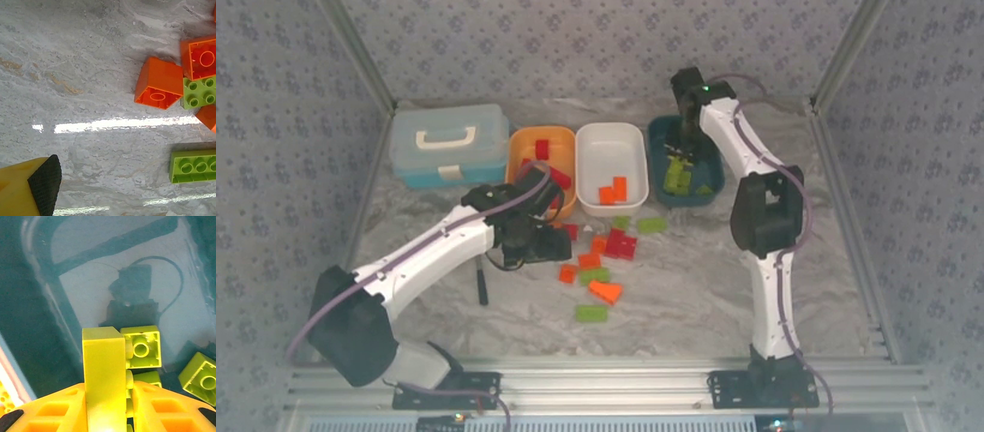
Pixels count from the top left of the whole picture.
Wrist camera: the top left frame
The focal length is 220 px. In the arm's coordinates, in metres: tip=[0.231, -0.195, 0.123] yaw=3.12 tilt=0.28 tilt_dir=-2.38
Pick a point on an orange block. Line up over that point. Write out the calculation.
Orange block: pixel (213, 56)
Going straight down, the gripper lands at: (113, 96)
Offset right in the image ≈ 0.081 m
Offset up in the image ≈ 0.037 m
Image right, in the arm's axes = (cos(yaw), sin(yaw)) = (cos(3.12), sin(3.12)) = (-1.000, 0.022)
Image up, in the arm's axes = (-sin(yaw), cos(yaw)) = (-0.022, -1.000)
Move = offset right * image right + offset up * image up = 0.081 * (-1.000, 0.022) + 0.037 * (-0.022, -1.000) = (-0.082, -0.035) m
New position = tip + move = (0.231, -0.195) + (-0.082, -0.035) = (0.149, -0.230) m
Length of the move = sqrt((-0.082)^2 + (-0.035)^2) = 0.089 m
Lined up to begin with (within 0.02 m)? 0.089 >= 0.02, so no
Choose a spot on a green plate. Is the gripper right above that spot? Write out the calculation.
Green plate: pixel (215, 90)
Going straight down, the gripper lands at: (113, 96)
Offset right in the image ≈ 0.094 m
Offset up in the image ≈ 0.003 m
Image right, in the arm's axes = (cos(yaw), sin(yaw)) = (cos(3.12), sin(3.12)) = (-1.000, 0.022)
Image up, in the arm's axes = (-sin(yaw), cos(yaw)) = (-0.022, -1.000)
Move = offset right * image right + offset up * image up = 0.094 * (-1.000, 0.022) + 0.003 * (-0.022, -1.000) = (-0.094, -0.001) m
New position = tip + move = (0.231, -0.195) + (-0.094, -0.001) = (0.137, -0.196) m
Length of the move = sqrt((-0.094)^2 + (-0.001)^2) = 0.094 m
Lined up (within 0.02 m)? 0.094 >= 0.02, so no
